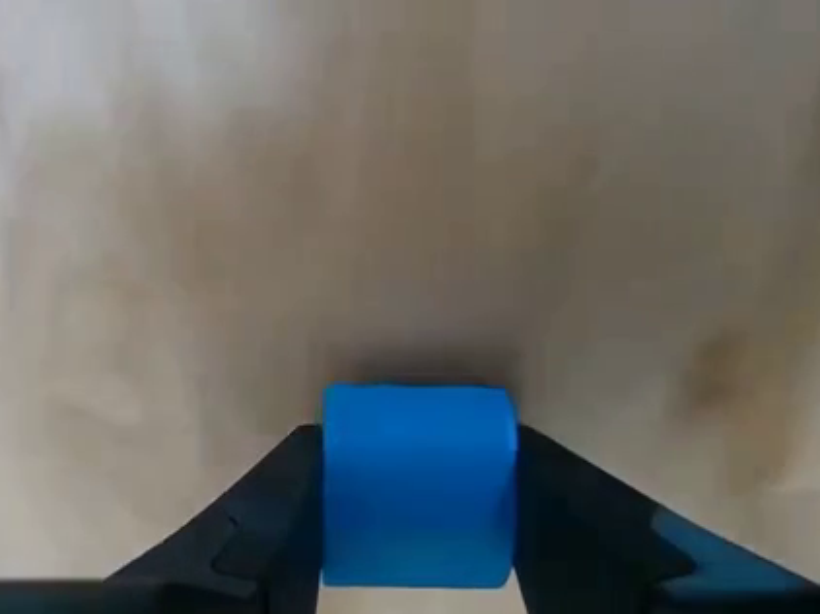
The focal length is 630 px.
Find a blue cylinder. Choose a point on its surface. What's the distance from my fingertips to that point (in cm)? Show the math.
Where the fingertips would meet: at (413, 466), depth ≈ 11.0 cm
Blue cylinder: at (420, 440), depth ≈ 9.4 cm
Forward = object depth − fingertip depth = 9.4 − 11.0 = -1.6 cm
Right of the fingertips ≈ 0.0 cm
Down from the fingertips ≈ -0.7 cm
Distance = √(forward² + right² + down²) = √((-1.6)² + 0.0² + (-0.7)²) = 1.7 cm
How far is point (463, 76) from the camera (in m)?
0.08
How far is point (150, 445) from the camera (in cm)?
11.2
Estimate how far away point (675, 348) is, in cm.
10.1
